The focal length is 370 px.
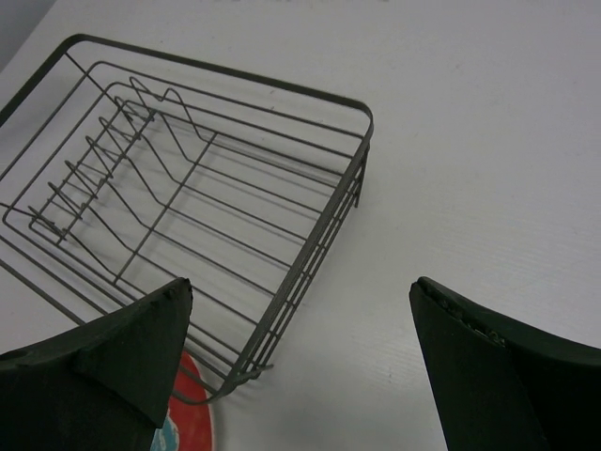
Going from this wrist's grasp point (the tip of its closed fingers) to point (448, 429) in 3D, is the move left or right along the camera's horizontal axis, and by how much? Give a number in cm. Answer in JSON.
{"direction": "right", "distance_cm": 4.6}

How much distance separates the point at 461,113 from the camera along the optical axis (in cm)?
38.1

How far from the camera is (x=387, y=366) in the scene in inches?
11.91

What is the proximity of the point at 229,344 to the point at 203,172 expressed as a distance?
20.3cm

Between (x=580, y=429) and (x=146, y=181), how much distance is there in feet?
1.524

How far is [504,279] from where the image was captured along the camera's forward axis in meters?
0.307

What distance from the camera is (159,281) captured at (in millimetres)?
388

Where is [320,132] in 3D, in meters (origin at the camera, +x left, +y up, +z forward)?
(-0.018, 0.109, 0.419)

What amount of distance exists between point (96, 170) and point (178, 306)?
41.8cm

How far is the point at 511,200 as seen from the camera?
332 mm

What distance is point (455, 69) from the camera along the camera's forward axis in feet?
1.329

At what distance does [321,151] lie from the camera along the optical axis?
407 millimetres

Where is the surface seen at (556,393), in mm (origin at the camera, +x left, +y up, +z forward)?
(-44, -29, 63)

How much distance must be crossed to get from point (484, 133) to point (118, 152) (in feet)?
1.436

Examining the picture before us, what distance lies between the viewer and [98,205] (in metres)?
0.450

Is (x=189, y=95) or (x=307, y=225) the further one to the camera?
(x=189, y=95)

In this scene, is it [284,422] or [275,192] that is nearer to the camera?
[284,422]

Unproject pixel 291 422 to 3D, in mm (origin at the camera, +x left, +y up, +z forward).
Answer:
(11, -161, 304)

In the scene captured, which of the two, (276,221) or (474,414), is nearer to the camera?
(474,414)

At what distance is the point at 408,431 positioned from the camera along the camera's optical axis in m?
0.280

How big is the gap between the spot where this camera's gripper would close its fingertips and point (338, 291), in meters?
0.196

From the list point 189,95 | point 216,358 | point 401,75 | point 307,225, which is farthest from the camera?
point 189,95

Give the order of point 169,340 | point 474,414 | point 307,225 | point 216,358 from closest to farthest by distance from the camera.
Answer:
1. point 474,414
2. point 169,340
3. point 216,358
4. point 307,225

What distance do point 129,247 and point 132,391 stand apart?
354 mm

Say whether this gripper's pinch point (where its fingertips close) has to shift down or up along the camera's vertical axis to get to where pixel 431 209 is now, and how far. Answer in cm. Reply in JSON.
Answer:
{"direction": "up", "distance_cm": 4.1}

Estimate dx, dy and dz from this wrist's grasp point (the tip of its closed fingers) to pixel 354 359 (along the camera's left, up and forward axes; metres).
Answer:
(-0.044, -0.088, 0.163)
